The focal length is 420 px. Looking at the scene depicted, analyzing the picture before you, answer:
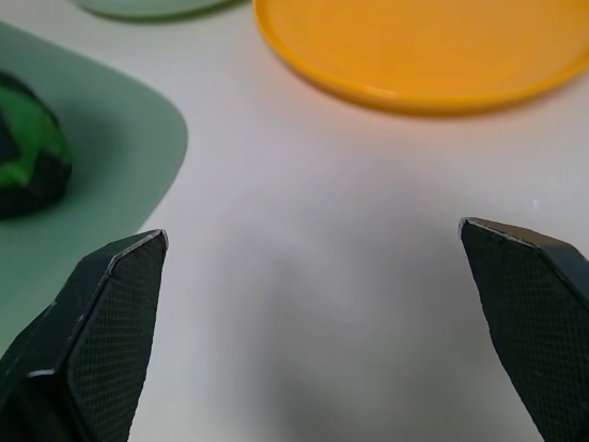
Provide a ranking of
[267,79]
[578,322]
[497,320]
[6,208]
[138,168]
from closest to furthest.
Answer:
[578,322] < [497,320] < [6,208] < [138,168] < [267,79]

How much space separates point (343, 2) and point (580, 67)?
0.140 metres

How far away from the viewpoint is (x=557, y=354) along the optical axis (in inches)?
2.75

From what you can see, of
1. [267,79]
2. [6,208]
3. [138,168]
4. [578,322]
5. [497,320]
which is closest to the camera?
[578,322]

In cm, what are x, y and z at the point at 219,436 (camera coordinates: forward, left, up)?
(12.8, 2.3, -6.6)

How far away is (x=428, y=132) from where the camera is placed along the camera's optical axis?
0.206m

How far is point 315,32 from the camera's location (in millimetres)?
251

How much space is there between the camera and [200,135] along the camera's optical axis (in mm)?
215

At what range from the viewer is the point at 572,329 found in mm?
67

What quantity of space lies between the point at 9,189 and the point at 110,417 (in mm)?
128

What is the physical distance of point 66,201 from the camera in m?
0.188

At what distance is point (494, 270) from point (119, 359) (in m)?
0.075

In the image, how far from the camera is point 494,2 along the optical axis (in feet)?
0.860

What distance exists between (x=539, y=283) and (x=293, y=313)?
9.0 centimetres

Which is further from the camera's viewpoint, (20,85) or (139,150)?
(139,150)

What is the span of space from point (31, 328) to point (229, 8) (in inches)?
10.82

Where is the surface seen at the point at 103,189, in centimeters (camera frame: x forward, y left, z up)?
(19.2, 9.0, 1.5)

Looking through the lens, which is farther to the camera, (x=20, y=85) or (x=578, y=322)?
(x=20, y=85)

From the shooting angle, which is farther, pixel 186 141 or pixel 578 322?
pixel 186 141

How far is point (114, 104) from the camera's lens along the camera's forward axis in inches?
9.04

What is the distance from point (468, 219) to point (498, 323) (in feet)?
0.085

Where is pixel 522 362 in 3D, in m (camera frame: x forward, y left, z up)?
(0.079, -0.042, -0.026)

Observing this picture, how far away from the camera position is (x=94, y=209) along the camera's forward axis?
0.608 feet
